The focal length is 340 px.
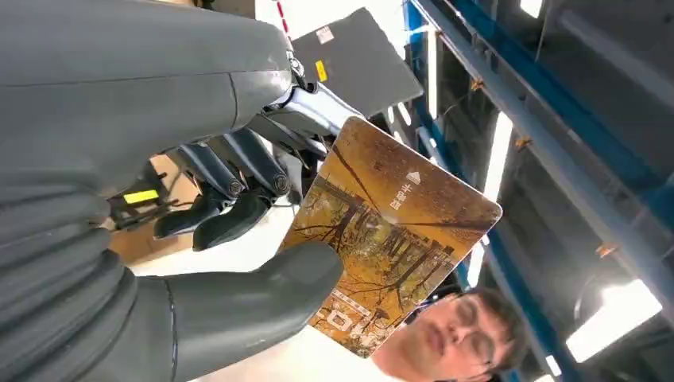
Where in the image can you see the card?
(391, 237)

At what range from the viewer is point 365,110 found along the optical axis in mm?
533
